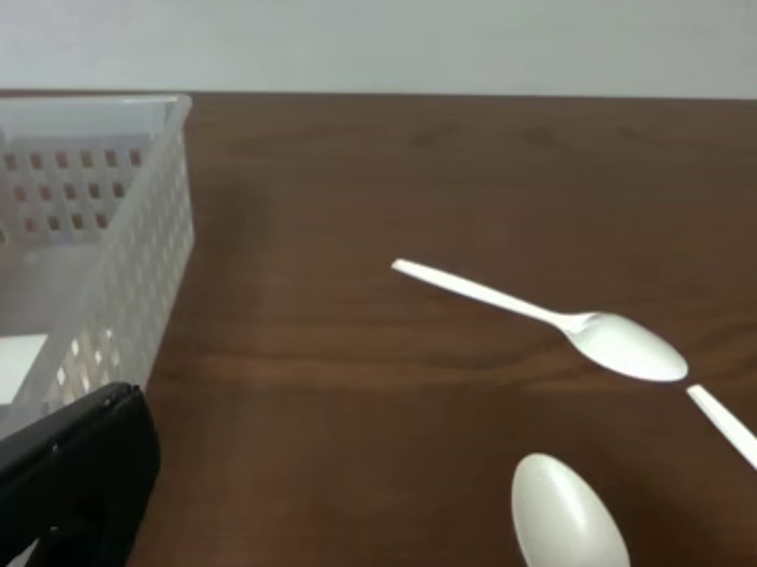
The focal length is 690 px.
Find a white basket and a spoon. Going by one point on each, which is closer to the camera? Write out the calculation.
White basket: pixel (11, 233), depth ≈ 39.4 cm
Spoon: pixel (569, 540), depth ≈ 25.1 cm
Comparison: 25.1 < 39.4
Answer: spoon
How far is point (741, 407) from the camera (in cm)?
31.7
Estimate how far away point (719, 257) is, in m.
0.420
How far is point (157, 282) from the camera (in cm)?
33.5
